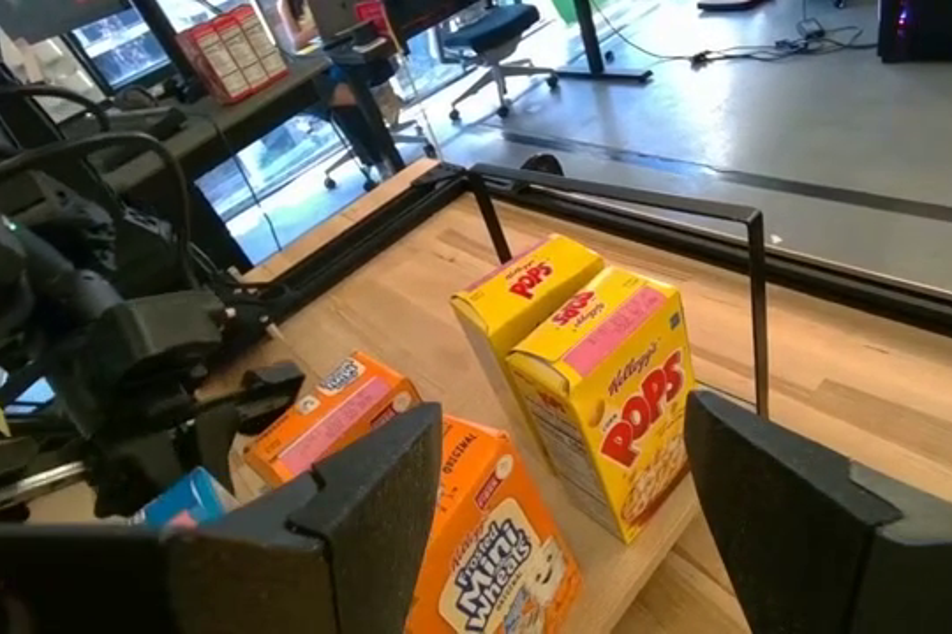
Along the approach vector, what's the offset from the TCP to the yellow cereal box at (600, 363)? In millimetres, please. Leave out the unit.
119
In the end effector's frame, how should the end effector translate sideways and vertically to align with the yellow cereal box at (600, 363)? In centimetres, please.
2.7 to the right, 4.5 down
